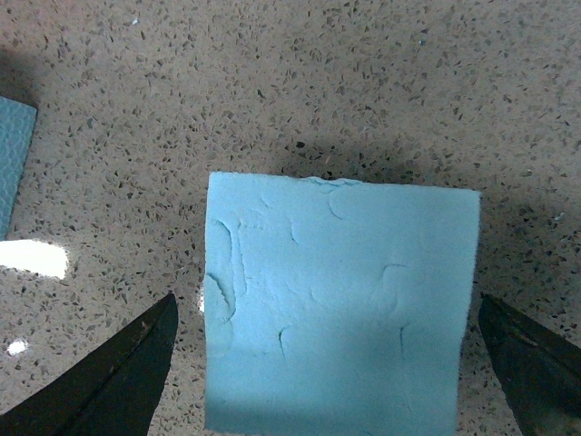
farther from viewpoint the point at 202,205 vs the point at 308,357:
point at 202,205
range to the point at 227,54 (cm):
14
the point at 151,40 camera depth (cm):
14
distance camera to the point at 441,133 (cm):
13
estimated 3D distance, the point at 551,197 to the point at 280,415 (cm):
12
the point at 280,415 depth (cm):
8
the point at 551,197 depth value (cm):
13
